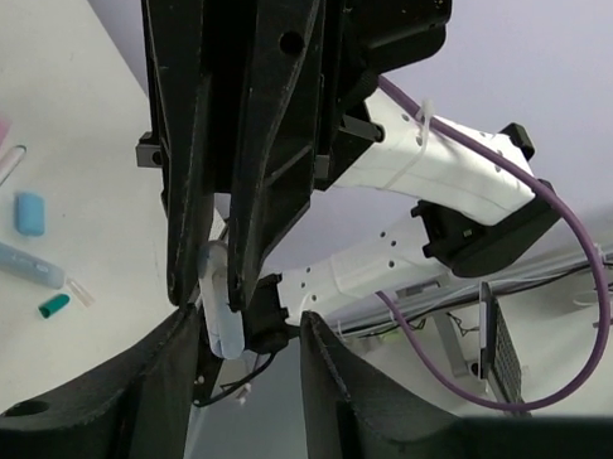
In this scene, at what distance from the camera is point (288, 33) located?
0.510 ft

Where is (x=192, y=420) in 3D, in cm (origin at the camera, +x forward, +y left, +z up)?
(57.8, 13.9, -23.3)

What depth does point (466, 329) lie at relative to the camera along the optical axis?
973 mm

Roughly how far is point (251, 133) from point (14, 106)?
18.50 inches

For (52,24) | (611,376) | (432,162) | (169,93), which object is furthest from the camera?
(611,376)

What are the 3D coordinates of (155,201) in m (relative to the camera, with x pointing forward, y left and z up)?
(0.683, 0.212, 0.040)

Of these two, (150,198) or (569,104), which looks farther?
(569,104)

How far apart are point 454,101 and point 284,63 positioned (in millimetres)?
689

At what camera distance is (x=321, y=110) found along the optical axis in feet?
0.637

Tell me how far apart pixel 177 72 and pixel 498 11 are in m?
0.699

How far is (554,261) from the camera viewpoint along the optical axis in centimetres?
87.8

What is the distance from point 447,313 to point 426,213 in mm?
500

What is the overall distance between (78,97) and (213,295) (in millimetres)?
557

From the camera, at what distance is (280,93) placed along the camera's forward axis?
0.493 ft

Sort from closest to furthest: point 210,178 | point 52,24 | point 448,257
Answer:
point 210,178, point 448,257, point 52,24

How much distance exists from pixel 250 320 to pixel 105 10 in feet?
1.725

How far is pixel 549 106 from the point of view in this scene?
0.782 metres

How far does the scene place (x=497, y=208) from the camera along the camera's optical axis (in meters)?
0.424

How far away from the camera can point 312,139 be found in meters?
0.184

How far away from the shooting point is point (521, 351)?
1.110 metres

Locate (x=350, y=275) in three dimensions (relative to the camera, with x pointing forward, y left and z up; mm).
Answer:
(551, -47, -52)

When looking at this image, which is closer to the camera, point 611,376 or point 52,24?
point 52,24
